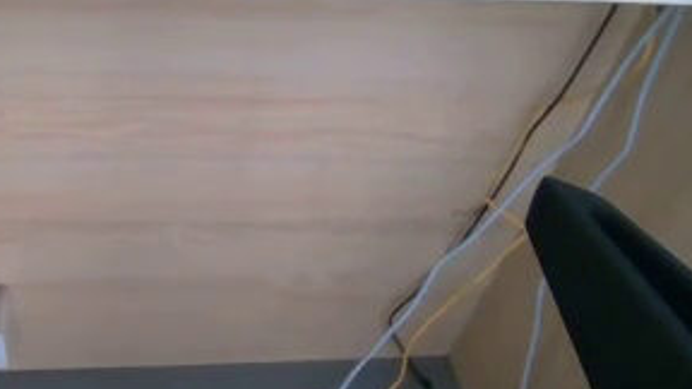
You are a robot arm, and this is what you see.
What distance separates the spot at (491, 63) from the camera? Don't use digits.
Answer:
Ninety-seven centimetres.
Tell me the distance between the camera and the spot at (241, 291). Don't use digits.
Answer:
One hundred sixteen centimetres.
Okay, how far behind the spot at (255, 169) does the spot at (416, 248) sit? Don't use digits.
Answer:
Nineteen centimetres.
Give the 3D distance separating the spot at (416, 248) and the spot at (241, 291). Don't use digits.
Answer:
Twenty-six centimetres.
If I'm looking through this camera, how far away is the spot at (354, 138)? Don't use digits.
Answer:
One hundred centimetres.
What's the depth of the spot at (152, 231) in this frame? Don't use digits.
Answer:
One hundred one centimetres.
